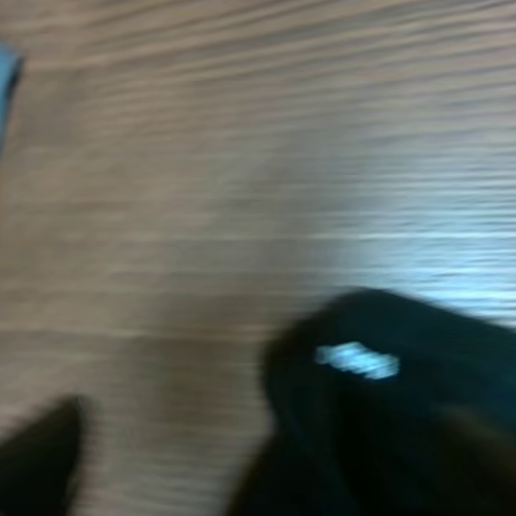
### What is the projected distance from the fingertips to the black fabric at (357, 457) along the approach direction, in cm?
5.9 centimetres.

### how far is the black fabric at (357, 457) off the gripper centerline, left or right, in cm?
Right 3.6 centimetres.

